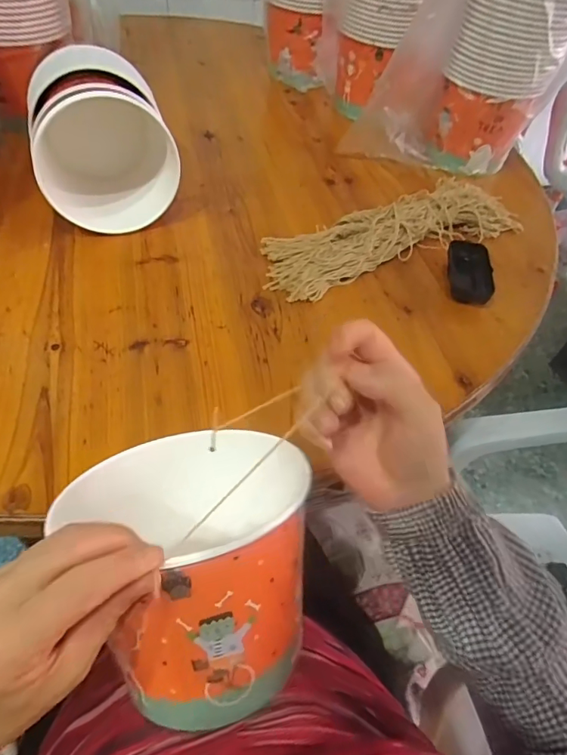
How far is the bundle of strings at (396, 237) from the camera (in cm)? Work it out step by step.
Edges: (267, 278), (498, 199)
Actual span ≈ 33.7 cm
Span in the image = sqrt((498 - 267)^2 + (278 - 199)^2) = 244 px
Focal length ≈ 480 px
Distance from the camera = focal length * actual span / span in the image = 480 * 33.7 / 244 = 66.3 cm
